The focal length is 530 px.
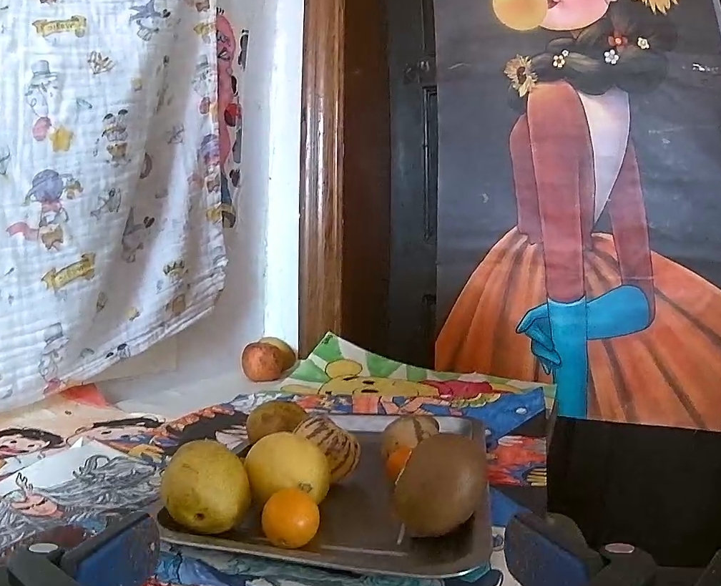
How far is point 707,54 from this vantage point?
0.820 m

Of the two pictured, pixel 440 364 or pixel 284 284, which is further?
pixel 440 364

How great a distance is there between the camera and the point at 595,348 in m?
0.920

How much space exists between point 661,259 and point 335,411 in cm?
67.9

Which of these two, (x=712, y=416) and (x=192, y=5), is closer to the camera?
(x=192, y=5)

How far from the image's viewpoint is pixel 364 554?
270 mm

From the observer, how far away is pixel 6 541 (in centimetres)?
23.1

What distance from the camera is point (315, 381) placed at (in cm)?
77.4

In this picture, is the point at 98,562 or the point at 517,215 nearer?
the point at 98,562

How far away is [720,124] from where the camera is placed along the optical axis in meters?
0.820

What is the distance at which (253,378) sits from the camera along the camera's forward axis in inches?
30.55

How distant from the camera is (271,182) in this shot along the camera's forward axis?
2.999 ft

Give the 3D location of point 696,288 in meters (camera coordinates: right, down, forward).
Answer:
(0.614, -0.034, 0.848)

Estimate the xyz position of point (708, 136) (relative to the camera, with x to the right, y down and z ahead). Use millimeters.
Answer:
(652, -326, 830)

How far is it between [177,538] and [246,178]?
0.696 metres

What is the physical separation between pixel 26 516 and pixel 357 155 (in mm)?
789

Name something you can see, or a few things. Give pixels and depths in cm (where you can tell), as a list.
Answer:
- green-yellow pear (205, 484): 27.7 cm
- striped round fruit (329, 446)
- small orange fruit (290, 517): 27.1 cm
- yellow lemon (288, 467): 30.7 cm
- brown kiwi (439, 482): 28.1 cm
- dull yellow-brown fruit (275, 421)

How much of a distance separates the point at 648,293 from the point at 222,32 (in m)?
0.847
